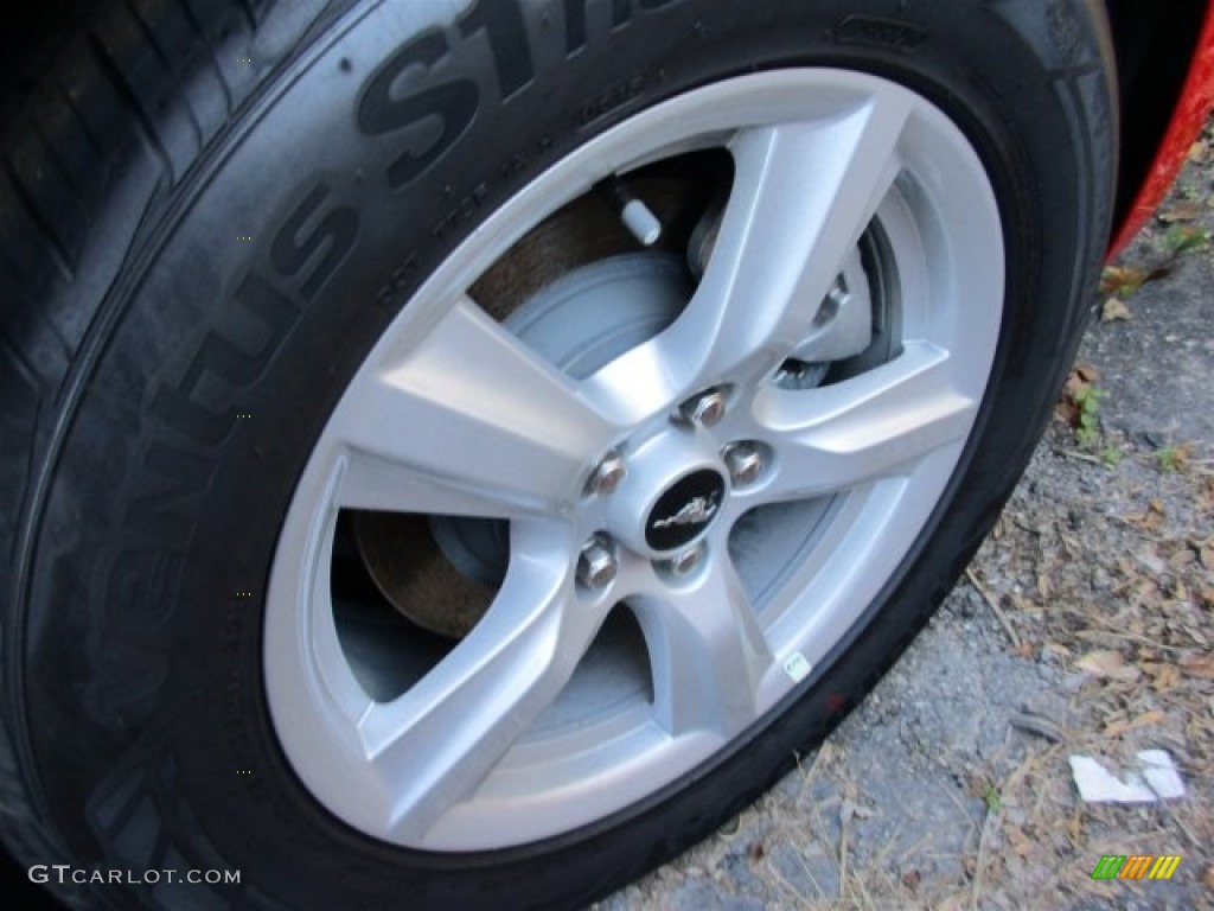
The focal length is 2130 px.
Between the white paper scrap and the silver alloy wheel at pixel [556, 434], the one more in the foreground is the silver alloy wheel.
Physically, out of the wheel spoke at pixel [771, 250] and the white paper scrap, the larger is the wheel spoke.
The estimated length of the silver alloy wheel at pixel [556, 434] is 45.7 cm.
